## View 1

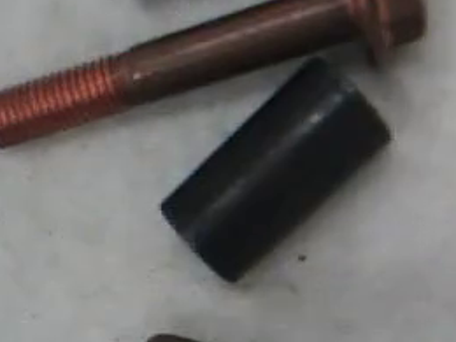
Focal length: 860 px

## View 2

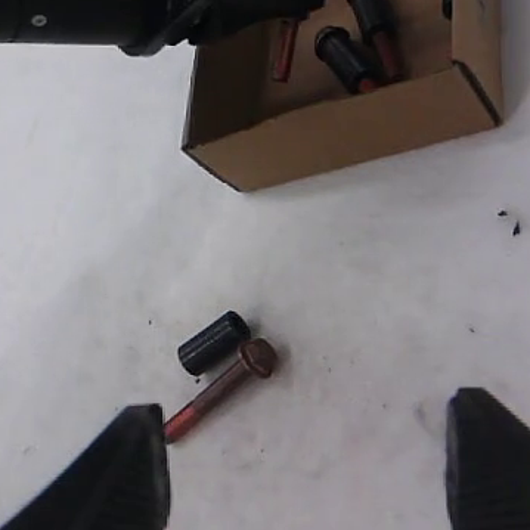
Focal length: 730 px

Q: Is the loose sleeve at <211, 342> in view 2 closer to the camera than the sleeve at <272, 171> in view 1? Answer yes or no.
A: No
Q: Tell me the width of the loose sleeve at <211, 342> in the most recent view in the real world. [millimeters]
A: Approximately 18mm
